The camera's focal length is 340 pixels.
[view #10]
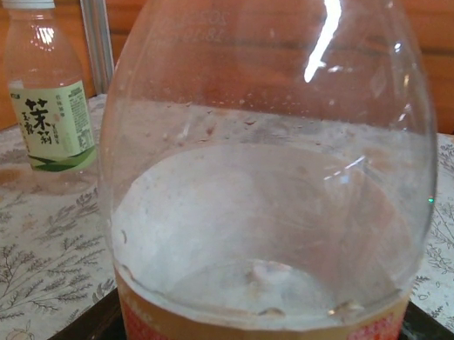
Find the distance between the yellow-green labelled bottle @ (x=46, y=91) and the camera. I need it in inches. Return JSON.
{"value_in": 12.9}

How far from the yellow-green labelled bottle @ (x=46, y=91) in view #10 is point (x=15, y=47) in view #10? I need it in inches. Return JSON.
{"value_in": 1.8}

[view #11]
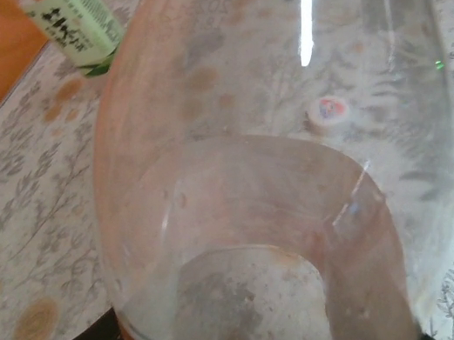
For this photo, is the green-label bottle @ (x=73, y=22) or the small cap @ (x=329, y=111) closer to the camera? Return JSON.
{"value": "small cap"}

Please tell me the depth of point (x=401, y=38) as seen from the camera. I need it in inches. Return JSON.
{"value_in": 11.4}

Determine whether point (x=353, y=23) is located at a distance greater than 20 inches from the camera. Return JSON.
{"value": false}

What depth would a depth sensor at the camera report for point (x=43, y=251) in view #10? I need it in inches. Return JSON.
{"value_in": 11.7}

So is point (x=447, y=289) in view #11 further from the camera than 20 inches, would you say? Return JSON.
{"value": false}

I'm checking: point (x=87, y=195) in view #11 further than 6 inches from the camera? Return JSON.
{"value": true}

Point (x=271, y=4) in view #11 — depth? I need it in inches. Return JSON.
{"value_in": 14.5}

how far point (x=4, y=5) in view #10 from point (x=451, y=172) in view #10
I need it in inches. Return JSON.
{"value_in": 20.8}

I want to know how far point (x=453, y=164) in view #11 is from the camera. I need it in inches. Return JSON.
{"value_in": 8.2}

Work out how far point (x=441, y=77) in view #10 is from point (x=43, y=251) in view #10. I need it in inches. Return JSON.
{"value_in": 24.8}

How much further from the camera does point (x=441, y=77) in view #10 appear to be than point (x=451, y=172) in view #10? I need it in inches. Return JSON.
{"value_in": 5.2}

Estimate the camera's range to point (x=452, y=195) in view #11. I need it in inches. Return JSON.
{"value_in": 7.8}

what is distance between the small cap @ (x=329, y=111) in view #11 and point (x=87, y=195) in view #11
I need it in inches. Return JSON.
{"value_in": 9.0}

